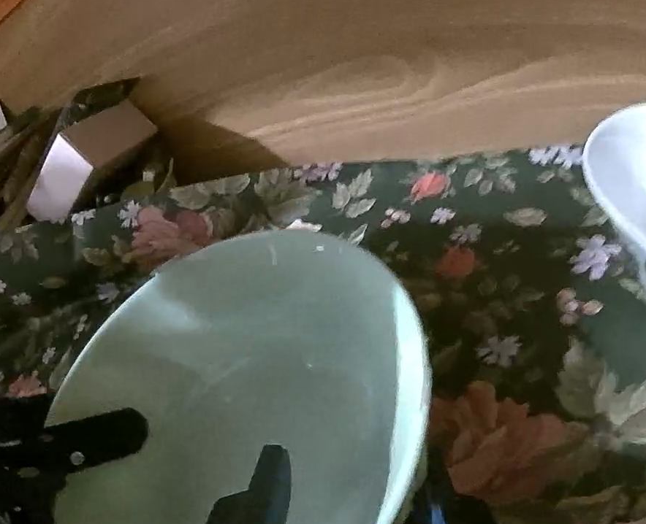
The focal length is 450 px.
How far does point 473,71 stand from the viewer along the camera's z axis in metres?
0.216

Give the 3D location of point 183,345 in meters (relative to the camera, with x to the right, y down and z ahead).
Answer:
(-0.058, 0.033, 0.178)

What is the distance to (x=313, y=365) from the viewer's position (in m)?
0.166

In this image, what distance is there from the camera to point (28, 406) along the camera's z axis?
6.14 inches

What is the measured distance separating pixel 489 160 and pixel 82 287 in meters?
0.252

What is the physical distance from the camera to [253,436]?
0.518ft

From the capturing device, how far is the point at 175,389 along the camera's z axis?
17.6 cm

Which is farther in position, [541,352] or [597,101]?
[597,101]

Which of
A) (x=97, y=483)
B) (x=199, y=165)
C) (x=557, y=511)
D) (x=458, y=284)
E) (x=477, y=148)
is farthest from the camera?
(x=199, y=165)

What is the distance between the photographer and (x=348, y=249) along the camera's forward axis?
0.142 metres

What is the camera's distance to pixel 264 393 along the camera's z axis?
0.555 ft

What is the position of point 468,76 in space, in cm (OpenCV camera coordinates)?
(7.5, -10.2, 21.9)

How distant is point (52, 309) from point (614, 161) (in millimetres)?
335

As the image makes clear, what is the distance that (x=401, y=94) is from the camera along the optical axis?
0.237 metres

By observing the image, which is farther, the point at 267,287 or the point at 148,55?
the point at 148,55

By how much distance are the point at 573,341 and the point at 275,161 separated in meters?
0.212

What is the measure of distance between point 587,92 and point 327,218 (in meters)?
0.163

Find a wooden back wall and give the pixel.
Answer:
(397, 29)
